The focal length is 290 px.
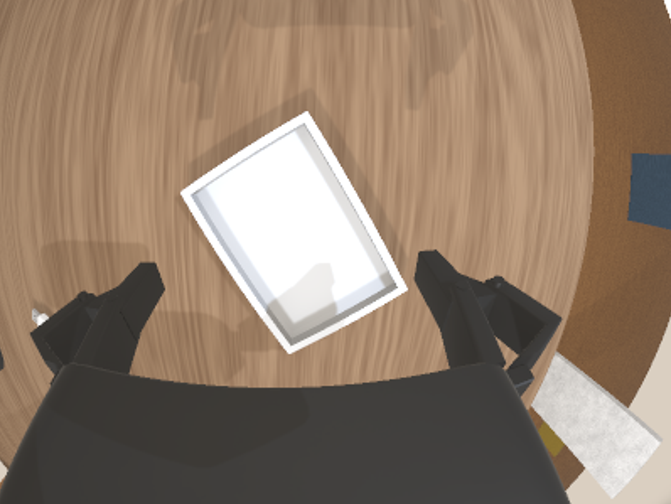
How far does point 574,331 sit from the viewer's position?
132.0cm

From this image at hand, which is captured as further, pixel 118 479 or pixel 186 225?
pixel 186 225

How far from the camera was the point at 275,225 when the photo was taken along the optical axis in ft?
0.531

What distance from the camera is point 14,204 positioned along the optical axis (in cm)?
13.4

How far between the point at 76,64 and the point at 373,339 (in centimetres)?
29.9

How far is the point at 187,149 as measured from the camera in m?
0.147

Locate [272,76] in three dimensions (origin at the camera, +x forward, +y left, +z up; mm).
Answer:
(142, 35, 101)

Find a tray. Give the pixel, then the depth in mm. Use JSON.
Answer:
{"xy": [295, 235], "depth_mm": 164}

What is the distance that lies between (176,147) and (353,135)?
10.6cm

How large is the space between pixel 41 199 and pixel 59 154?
4.3 centimetres

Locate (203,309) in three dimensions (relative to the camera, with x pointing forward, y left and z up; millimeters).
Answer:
(173, 86, -39)

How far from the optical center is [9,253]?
0.143 metres

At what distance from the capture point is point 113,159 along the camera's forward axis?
14.1 cm

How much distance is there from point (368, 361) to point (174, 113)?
0.683 feet

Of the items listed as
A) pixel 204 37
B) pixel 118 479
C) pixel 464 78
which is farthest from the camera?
pixel 464 78

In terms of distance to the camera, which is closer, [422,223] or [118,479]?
[118,479]

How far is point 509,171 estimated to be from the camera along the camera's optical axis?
173mm

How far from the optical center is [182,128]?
0.144m
